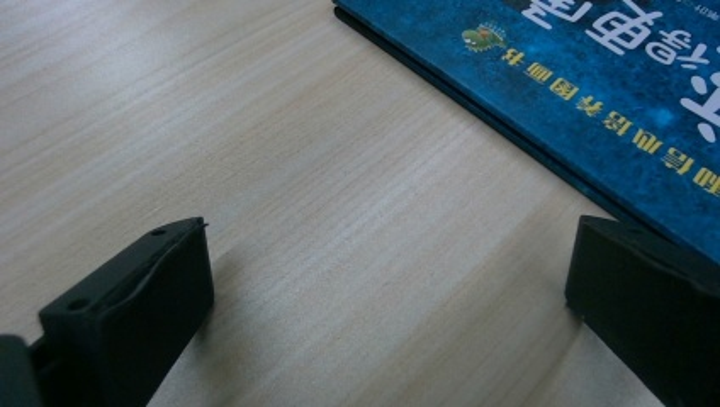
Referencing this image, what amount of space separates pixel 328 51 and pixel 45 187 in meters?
0.112

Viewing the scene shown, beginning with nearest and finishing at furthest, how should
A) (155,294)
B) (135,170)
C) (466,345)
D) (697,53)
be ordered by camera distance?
(155,294), (466,345), (135,170), (697,53)

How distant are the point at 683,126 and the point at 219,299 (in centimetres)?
17.2

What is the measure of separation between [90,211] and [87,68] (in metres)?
0.066

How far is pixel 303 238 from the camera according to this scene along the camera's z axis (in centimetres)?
11.5

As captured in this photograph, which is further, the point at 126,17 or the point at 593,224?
the point at 126,17

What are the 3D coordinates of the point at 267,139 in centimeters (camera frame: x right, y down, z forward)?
(-3.3, -2.3, 13.1)

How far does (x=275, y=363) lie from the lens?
100mm

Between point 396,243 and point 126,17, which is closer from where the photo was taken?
point 396,243

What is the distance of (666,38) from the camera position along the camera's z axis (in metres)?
0.154

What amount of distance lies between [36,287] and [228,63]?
10.0 centimetres

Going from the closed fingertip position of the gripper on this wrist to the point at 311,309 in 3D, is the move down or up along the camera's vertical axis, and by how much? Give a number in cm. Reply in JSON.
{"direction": "down", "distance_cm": 2.3}

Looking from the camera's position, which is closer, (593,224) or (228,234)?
(593,224)

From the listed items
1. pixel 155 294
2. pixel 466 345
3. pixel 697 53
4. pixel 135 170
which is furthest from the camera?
pixel 697 53

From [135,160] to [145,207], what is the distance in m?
0.020

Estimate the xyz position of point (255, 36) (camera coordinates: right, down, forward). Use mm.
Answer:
(-44, -70, 154)

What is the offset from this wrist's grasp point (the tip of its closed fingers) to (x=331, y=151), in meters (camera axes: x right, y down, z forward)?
(-0.019, -0.026, 0.016)

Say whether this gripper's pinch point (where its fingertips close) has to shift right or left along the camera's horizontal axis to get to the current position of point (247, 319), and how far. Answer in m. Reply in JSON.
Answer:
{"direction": "left", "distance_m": 0.042}

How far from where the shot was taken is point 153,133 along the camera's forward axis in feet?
0.433

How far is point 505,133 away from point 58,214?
155mm

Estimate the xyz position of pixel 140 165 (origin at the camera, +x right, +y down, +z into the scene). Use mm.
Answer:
(-76, -13, 126)

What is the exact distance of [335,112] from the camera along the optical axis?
13.7cm

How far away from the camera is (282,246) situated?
114 mm

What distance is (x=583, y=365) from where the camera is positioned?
10.2 centimetres

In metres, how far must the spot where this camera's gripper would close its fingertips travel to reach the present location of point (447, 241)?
0.020

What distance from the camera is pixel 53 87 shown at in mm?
142

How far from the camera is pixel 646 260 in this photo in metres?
0.066
